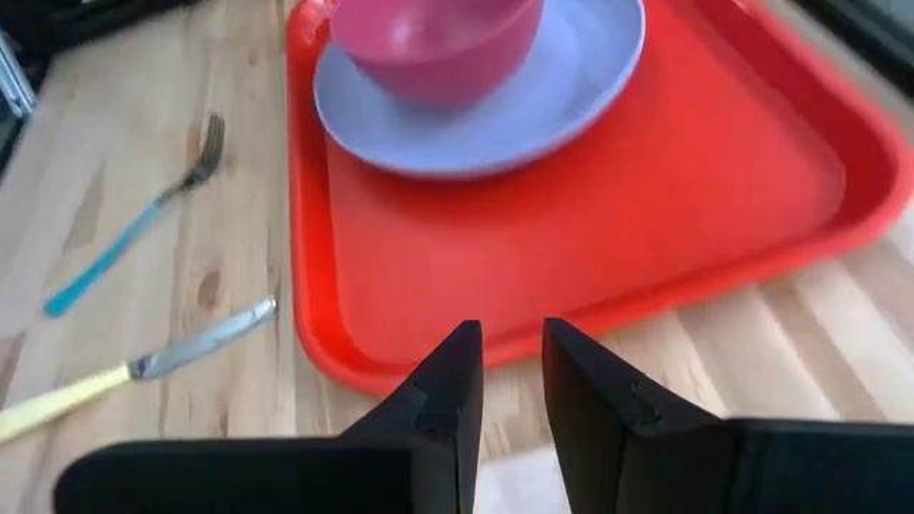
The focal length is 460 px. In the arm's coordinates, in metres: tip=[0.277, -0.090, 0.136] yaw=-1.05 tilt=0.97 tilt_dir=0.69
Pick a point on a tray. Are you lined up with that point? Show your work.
Tray: at (734, 176)
Going straight down, the gripper lands at: (554, 456)
Error right in the image: about 0.125 m
Error up in the image: about 0.154 m
Image right, in the arm's axes = (cos(yaw), sin(yaw)) = (cos(-1.05), sin(-1.05)) = (0.498, -0.867)
Image up, in the arm's axes = (-sin(yaw), cos(yaw)) = (0.867, 0.498)
Move = error right * image right + error up * image up = 0.125 * (0.498, -0.867) + 0.154 * (0.867, 0.498) = (0.196, -0.032) m
New position = tip + move = (0.277, -0.090) + (0.196, -0.032) = (0.473, -0.122) m
Distance to move = sqrt(0.196^2 + (-0.032)^2) = 0.199 m
Lined up (within 0.02 m)? 0.199 >= 0.02, so no
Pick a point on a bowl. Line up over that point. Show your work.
Bowl: at (407, 30)
Going straight down, the gripper lands at: (554, 456)
Error right in the image: about -0.081 m
Error up in the image: about 0.309 m
Image right, in the arm's axes = (cos(yaw), sin(yaw)) = (cos(-1.05), sin(-1.05)) = (0.498, -0.867)
Image up, in the arm's axes = (-sin(yaw), cos(yaw)) = (0.867, 0.498)
Move = error right * image right + error up * image up = -0.081 * (0.498, -0.867) + 0.309 * (0.867, 0.498) = (0.228, 0.224) m
New position = tip + move = (0.277, -0.090) + (0.228, 0.224) = (0.505, 0.134) m
Distance to move = sqrt(0.228^2 + 0.224^2) = 0.320 m
Lined up already (within 0.02 m)? 0.320 >= 0.02, so no
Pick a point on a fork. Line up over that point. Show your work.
Fork: at (204, 166)
Going straight down, the gripper lands at: (554, 456)
Error right in the image: about -0.280 m
Error up in the image: about 0.247 m
Image right, in the arm's axes = (cos(yaw), sin(yaw)) = (cos(-1.05), sin(-1.05)) = (0.498, -0.867)
Image up, in the arm's axes = (-sin(yaw), cos(yaw)) = (0.867, 0.498)
Move = error right * image right + error up * image up = -0.280 * (0.498, -0.867) + 0.247 * (0.867, 0.498) = (0.075, 0.366) m
New position = tip + move = (0.277, -0.090) + (0.075, 0.366) = (0.352, 0.276) m
Distance to move = sqrt(0.075^2 + 0.366^2) = 0.374 m
Lined up already (within 0.02 m)? 0.374 >= 0.02, so no
